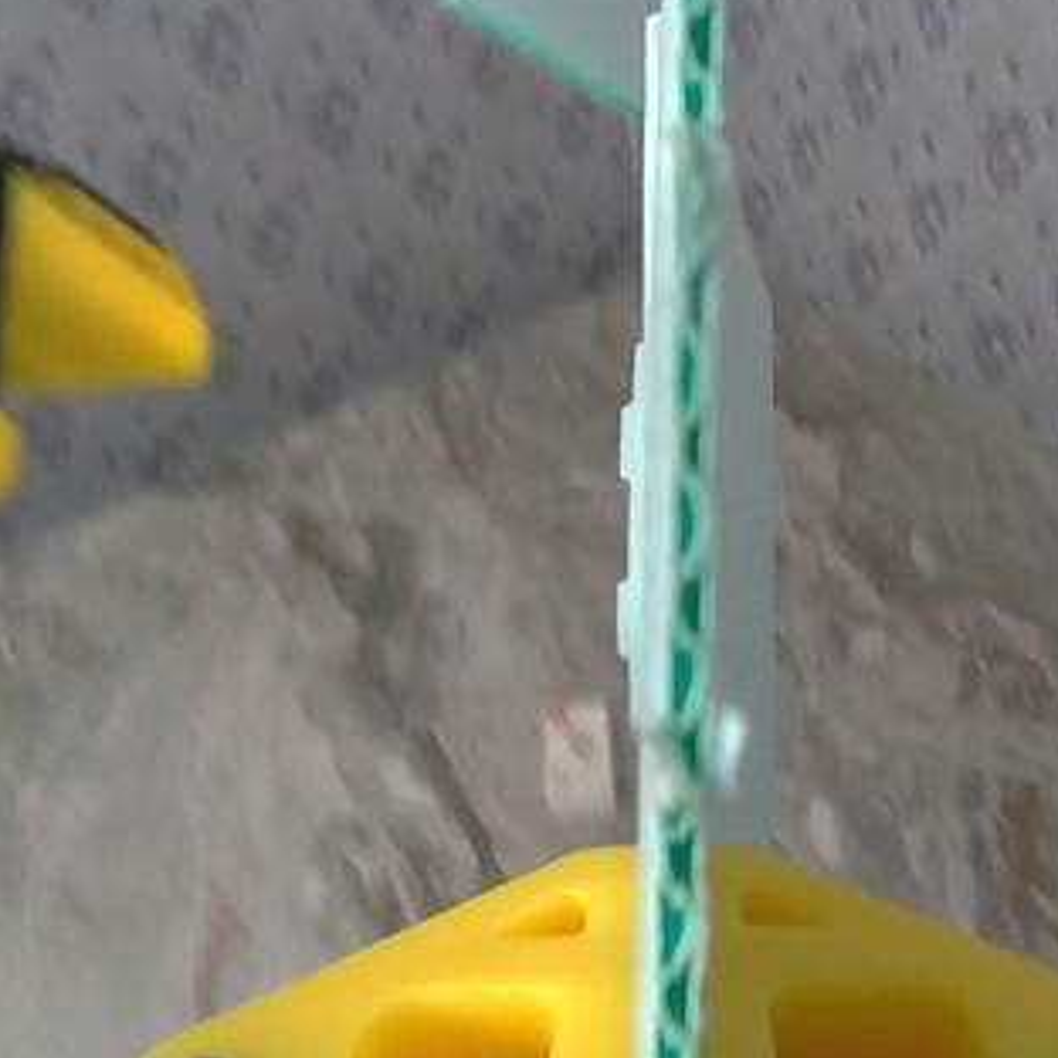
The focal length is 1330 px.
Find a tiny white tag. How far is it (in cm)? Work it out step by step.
Location: (571, 761)
Endpoints: (573, 701), (580, 819)
Size in the image = √((580 - 573)² + (819 - 701)²) = 118 px
Real size ≈ 5.6 cm
Distance = focal length × real size / size in the image = 1330 × 5.6 / 118 = 63.1 cm
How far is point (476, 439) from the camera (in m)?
0.83
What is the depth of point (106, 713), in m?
0.67
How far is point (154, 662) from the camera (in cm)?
69.9
